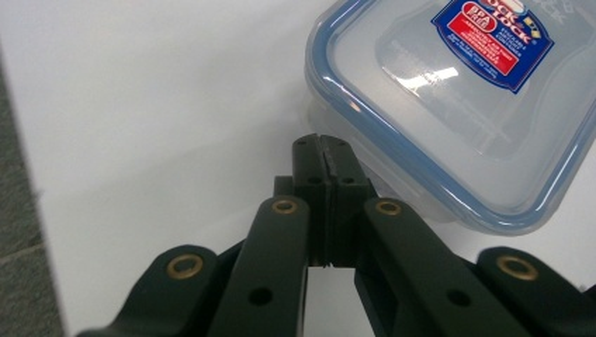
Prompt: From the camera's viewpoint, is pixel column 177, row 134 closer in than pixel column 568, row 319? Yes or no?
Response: No.

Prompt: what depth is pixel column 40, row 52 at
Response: 13.0 centimetres.

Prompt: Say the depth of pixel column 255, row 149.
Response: 13.7 centimetres.

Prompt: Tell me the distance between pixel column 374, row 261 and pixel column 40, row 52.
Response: 15.9 centimetres.

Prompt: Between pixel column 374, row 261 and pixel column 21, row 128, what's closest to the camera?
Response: Pixel column 374, row 261.

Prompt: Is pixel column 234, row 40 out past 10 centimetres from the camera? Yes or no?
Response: Yes.

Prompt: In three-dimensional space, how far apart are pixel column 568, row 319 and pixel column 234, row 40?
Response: 15.0 centimetres.

